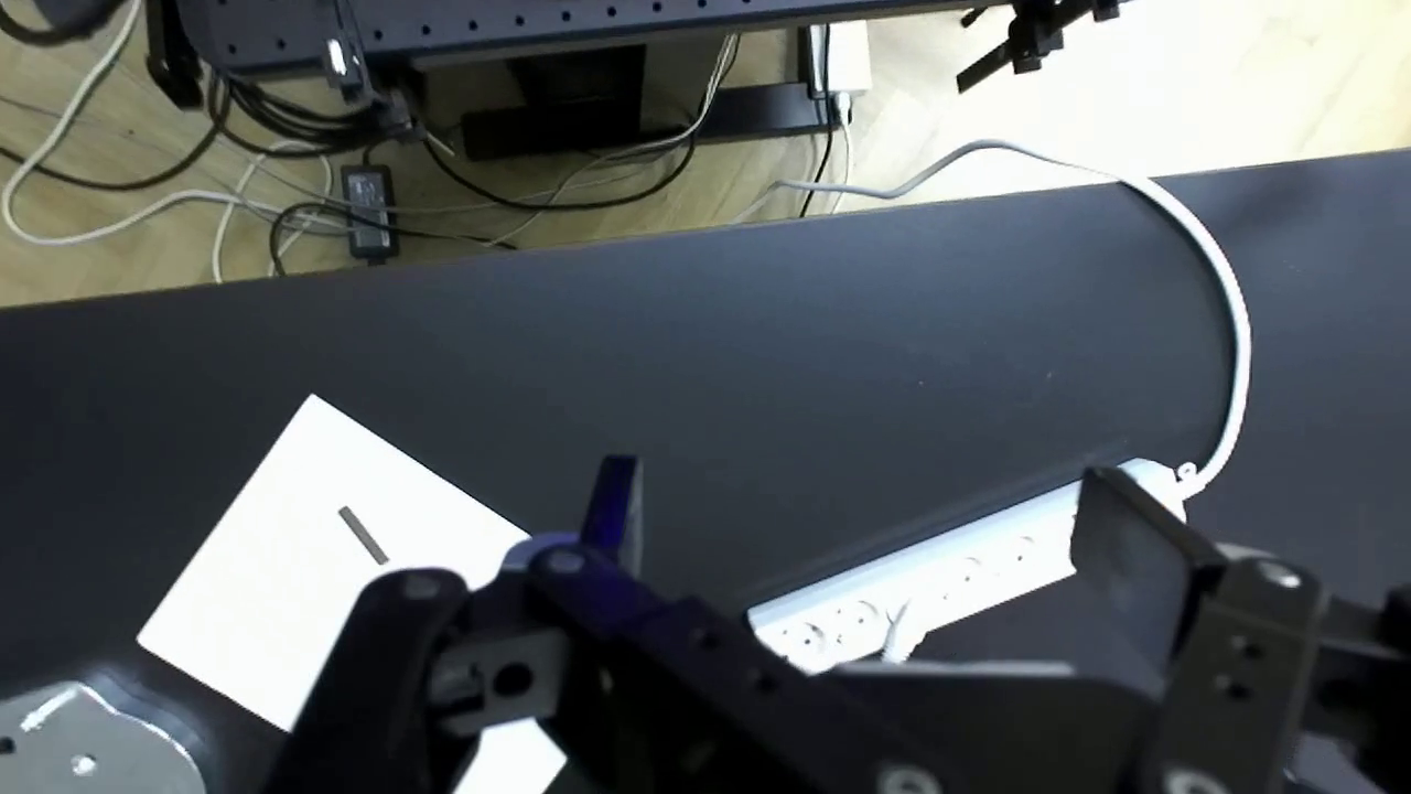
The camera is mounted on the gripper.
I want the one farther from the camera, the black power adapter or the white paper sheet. the black power adapter
